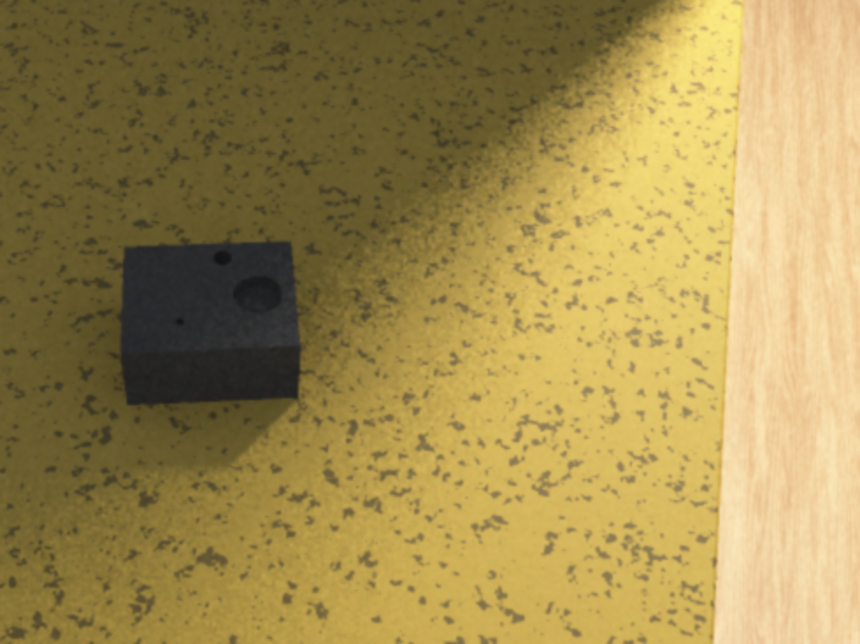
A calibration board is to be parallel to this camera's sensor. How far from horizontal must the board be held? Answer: Roughly 41 deg.
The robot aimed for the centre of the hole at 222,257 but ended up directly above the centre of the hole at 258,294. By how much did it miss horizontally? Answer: Roughly 3 cm.
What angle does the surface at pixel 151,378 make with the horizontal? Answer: Roughly 90 deg.
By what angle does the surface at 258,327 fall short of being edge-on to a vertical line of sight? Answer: Roughly 90 deg.
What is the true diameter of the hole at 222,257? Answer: Roughly 1 cm.
